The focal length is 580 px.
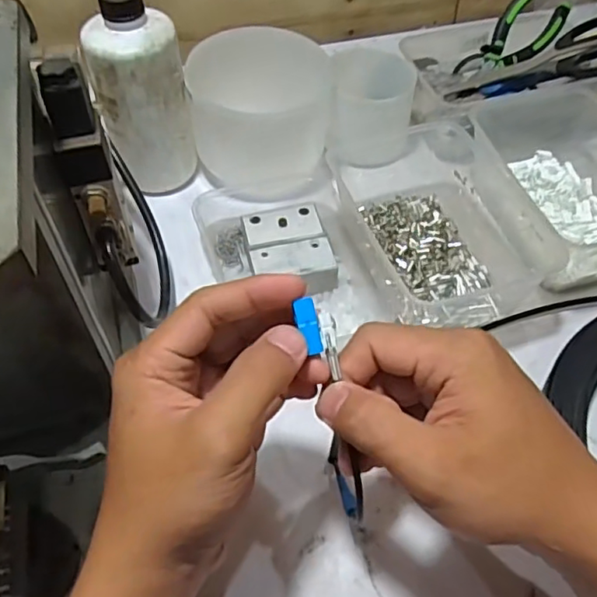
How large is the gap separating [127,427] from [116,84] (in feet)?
0.994

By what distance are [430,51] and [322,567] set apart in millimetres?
491

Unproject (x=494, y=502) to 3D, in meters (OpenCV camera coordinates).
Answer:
(0.075, 0.078, 0.221)

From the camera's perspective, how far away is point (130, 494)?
22.4 cm

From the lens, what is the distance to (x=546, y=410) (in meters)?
0.245

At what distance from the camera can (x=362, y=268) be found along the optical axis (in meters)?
0.470

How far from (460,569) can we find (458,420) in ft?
0.487

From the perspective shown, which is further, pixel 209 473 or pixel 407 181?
pixel 407 181

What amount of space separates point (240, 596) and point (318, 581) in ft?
0.144

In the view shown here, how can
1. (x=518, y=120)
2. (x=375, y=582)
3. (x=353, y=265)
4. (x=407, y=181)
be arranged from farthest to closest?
1. (x=518, y=120)
2. (x=407, y=181)
3. (x=353, y=265)
4. (x=375, y=582)

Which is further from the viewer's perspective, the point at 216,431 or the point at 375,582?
the point at 375,582

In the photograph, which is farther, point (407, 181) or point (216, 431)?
point (407, 181)

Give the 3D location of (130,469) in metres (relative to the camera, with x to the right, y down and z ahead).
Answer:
(-0.065, 0.067, 0.226)

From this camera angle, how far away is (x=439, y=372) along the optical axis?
0.797 ft

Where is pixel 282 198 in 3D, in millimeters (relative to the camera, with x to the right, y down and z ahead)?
(-14, -91, 528)

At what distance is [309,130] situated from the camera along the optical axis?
0.502 meters

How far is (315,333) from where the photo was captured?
254 mm

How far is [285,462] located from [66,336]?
0.522 feet

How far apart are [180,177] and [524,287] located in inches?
12.16

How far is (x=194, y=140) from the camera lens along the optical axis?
1.675 ft

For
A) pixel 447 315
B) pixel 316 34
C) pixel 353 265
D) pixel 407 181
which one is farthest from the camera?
pixel 316 34

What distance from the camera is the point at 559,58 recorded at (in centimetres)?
51.1

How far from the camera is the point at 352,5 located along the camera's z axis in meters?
0.783
